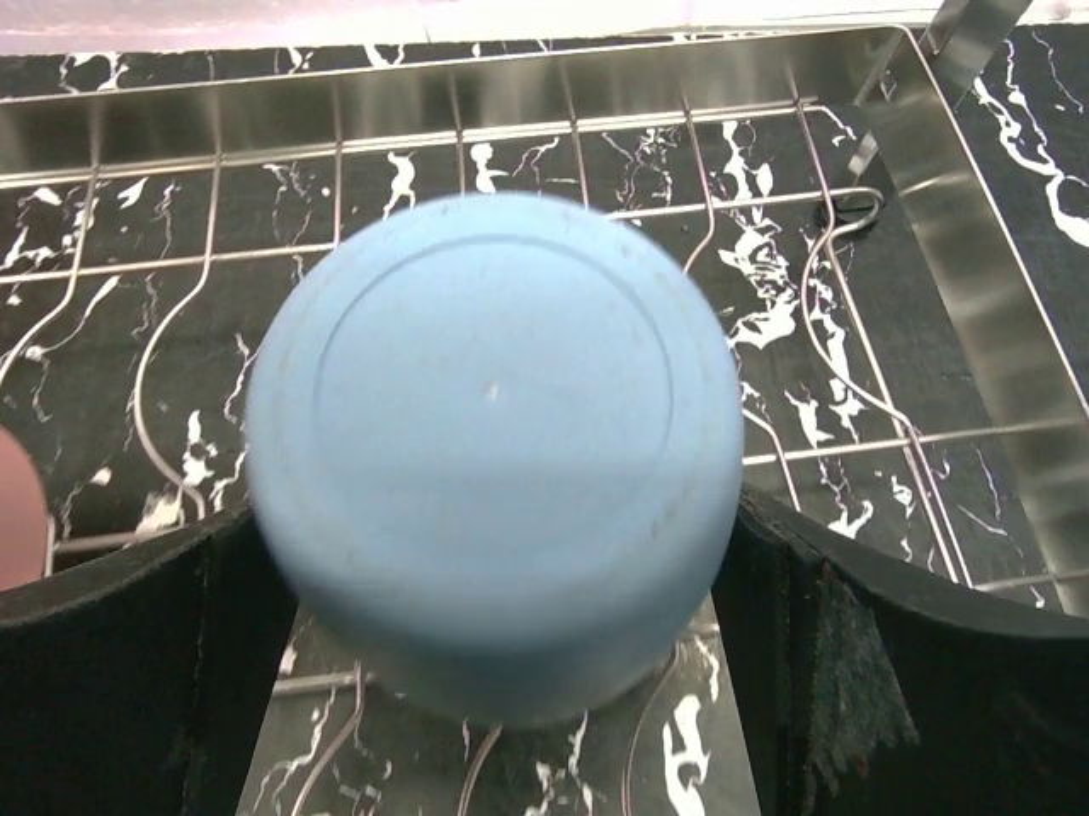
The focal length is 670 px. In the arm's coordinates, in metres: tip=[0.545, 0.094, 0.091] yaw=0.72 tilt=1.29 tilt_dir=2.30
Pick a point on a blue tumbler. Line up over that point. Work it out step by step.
Blue tumbler: pixel (494, 400)
Where the gripper would land: (509, 489)
Error right in the image: about 0.001 m
Error up in the image: about -0.008 m (measured in the arm's xy plane; from this camera angle, the point appears above the landing spot)
Image right, in the arm's axes = (cos(yaw), sin(yaw)) = (cos(0.72), sin(0.72)) = (0.752, 0.659)
Image up, in the arm's axes = (-sin(yaw), cos(yaw)) = (-0.659, 0.752)
Move = error right * image right + error up * image up = 0.001 * (0.752, 0.659) + (-0.008) * (-0.659, 0.752) = (0.006, -0.005) m
Goal = tip + move = (0.545, 0.094) + (0.006, -0.005) = (0.551, 0.089) m
Distance to move = sqrt(0.006^2 + (-0.005)^2) = 0.008 m
Lined up already (within 0.02 m)? 0.008 < 0.02, so yes
